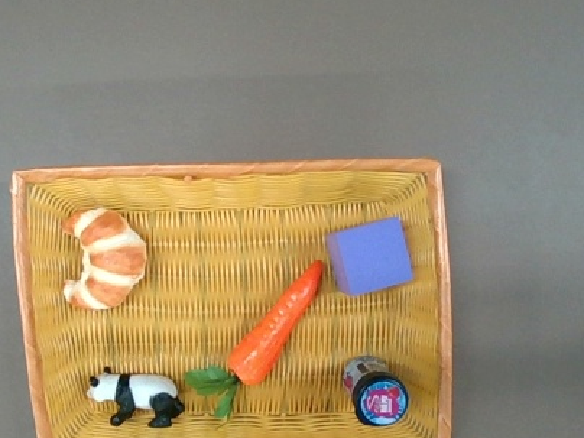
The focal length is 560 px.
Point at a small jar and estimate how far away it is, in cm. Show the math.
Position in the image: (379, 393)
Edges: (353, 400), (398, 380)
Size in pixels = sqrt((398 - 353)**2 + (400 - 380)**2) = 49 px
Real size ~ 4.4 cm
Depth = focal length * real size / size in pixels = 560 * 4.4 / 49 = 50.3 cm
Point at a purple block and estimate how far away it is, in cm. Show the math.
Position in the image: (369, 255)
Edges: (362, 226), (378, 289)
Size in pixels = sqrt((378 - 362)**2 + (289 - 226)**2) = 65 px
Real size ~ 6.0 cm
Depth = focal length * real size / size in pixels = 560 * 6.0 / 65 = 51.7 cm
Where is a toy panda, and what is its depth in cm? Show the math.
Position in the image: (148, 392)
Edges: (87, 393), (184, 408)
Size in pixels = sqrt((184 - 87)**2 + (408 - 393)**2) = 98 px
Real size ~ 9.8 cm
Depth = focal length * real size / size in pixels = 560 * 9.8 / 98 = 56.0 cm
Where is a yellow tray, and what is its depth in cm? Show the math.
Position in the image: (232, 233)
Edges: (22, 319), (450, 307)
Size in pixels = sqrt((450 - 22)**2 + (319 - 307)**2) = 428 px
Real size ~ 39.7 cm
Depth = focal length * real size / size in pixels = 560 * 39.7 / 428 = 51.9 cm
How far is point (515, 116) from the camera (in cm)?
56.7
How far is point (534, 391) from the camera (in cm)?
59.5
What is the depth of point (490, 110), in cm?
56.6
